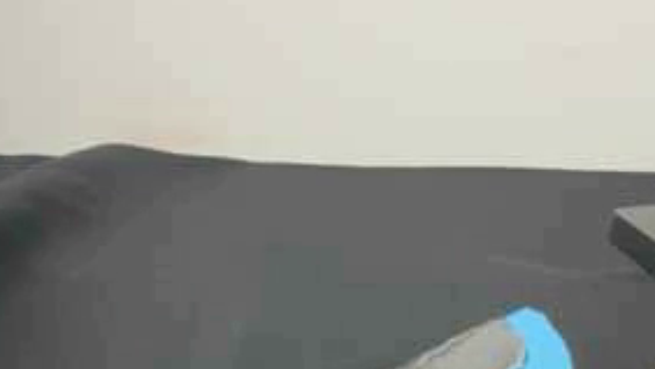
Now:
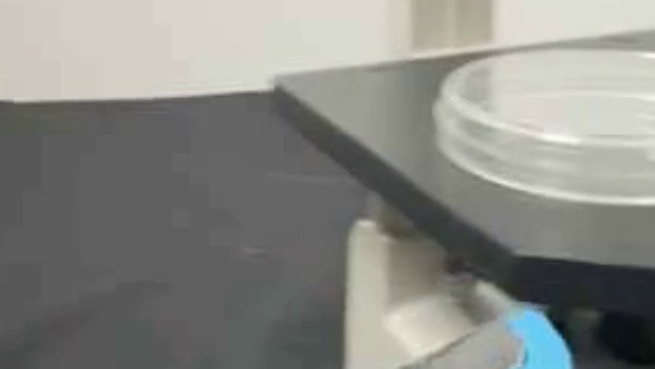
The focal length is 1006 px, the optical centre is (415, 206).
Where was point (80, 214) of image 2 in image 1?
[322, 284]
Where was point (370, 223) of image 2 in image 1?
out of view
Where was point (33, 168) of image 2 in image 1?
[275, 232]
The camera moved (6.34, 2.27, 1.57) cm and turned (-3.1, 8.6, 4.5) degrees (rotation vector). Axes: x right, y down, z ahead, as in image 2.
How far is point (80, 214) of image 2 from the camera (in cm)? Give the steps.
In image 1: (322, 284)
Lens distortion: small
Corrected for the turn = (322, 284) rotated by (3.1, -8.6, -4.5) degrees = (171, 244)
Parallax in x = 171 − 80 = 91 px
Pixels from centre = 171 − 415 = -244 px
Depth = (focal length × move right − pixels from centre × move ahead) ÷ parallax = (1006 × 6.34 − (-244) × 1.57) ÷ 91 = (6378.04 − (-383.08)) ÷ 91 = 6761.12 ÷ 91 = 74.3 cm
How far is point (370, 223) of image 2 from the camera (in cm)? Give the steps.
In image 1: out of view, so can't triangulate
Estimated depth ≈ 36.0 cm
